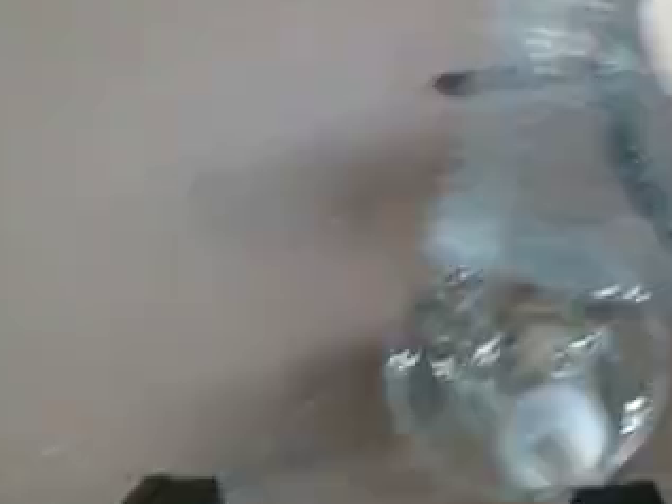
Prompt: What is the Euclidean distance between the point at (223, 469) and the point at (412, 363), in inches? Tell me briefly.
Response: The real-world distance between the point at (223, 469) and the point at (412, 363) is approximately 2.9 inches.

Prompt: Say whether the point at (147, 371) is located less than 24 inches from the camera that shot this.
Response: yep

Prompt: How far from the camera would you say the point at (223, 469) is, in inches? Tell me briefly.
Response: From the viewpoint of this photo, the point at (223, 469) is 11.2 inches away.

Prompt: Please tell me the depth of the point at (104, 348) as seen from the camera. (in inches) Tell me briefly.
Response: The range from the camera to the point at (104, 348) is 11.2 inches.

Prompt: Along the viewing direction, how far away is the point at (242, 267), in inches? Tell me briefly.
Response: The camera is separated from the point at (242, 267) by 10.9 inches.

